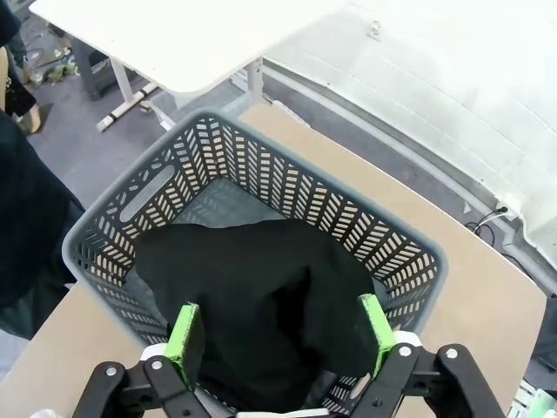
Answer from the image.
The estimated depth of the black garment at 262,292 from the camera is 18 centimetres.
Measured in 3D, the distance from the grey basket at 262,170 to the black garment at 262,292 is 20 centimetres.
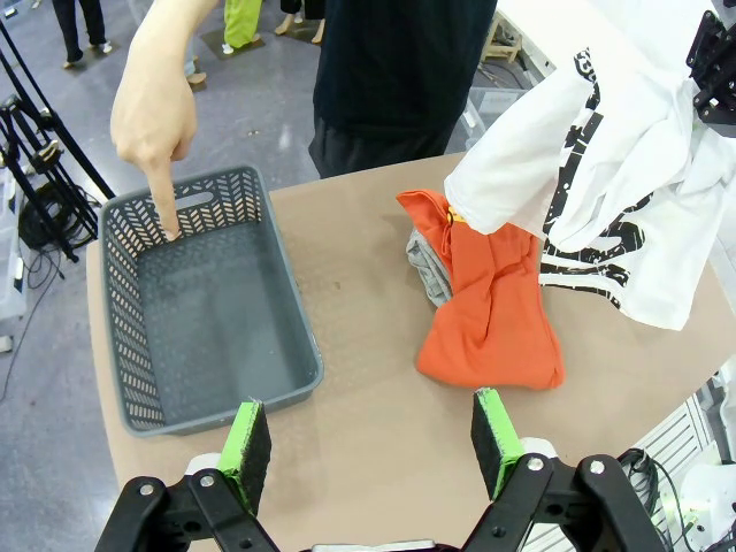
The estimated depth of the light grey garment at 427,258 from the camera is 58 centimetres.
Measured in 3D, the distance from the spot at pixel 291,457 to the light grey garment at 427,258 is 32 centimetres.
